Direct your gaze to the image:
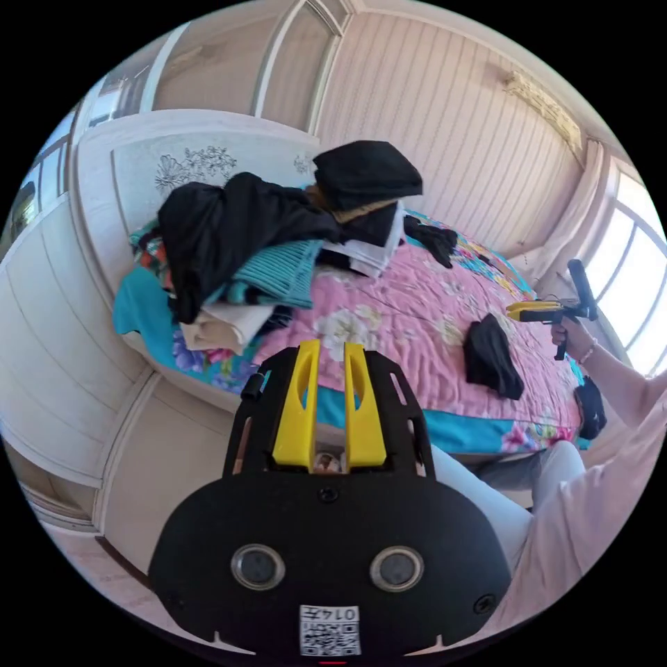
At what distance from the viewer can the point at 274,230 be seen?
10.15 inches

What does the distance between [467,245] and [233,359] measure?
5.792 ft

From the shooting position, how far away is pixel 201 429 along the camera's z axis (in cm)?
69.9

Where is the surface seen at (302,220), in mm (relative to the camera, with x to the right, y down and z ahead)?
(-56, -199, 286)

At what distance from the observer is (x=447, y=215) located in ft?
5.128

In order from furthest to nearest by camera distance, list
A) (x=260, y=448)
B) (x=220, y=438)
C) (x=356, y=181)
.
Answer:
(x=220, y=438), (x=356, y=181), (x=260, y=448)

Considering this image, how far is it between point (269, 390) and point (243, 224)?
0.250 meters

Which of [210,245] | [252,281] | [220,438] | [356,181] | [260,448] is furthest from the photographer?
[220,438]

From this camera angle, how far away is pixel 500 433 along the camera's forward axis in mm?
358

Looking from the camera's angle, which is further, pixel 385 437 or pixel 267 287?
pixel 267 287

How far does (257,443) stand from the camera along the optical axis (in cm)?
6.3

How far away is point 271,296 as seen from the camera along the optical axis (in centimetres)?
29.5

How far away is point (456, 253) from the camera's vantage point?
1015 millimetres

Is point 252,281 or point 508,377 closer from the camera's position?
point 252,281

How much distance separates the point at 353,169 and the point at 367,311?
0.356 m

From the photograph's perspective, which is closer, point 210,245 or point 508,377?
point 210,245

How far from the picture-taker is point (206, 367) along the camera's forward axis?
1.156 ft

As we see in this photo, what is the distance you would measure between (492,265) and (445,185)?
3.101ft

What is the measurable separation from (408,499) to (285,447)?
1.74 inches

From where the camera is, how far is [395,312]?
0.463m

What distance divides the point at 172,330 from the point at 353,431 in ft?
1.475

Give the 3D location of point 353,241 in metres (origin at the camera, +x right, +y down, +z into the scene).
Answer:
(0.042, -0.246, 0.448)

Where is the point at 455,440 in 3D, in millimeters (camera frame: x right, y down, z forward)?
(263, 220, 352)
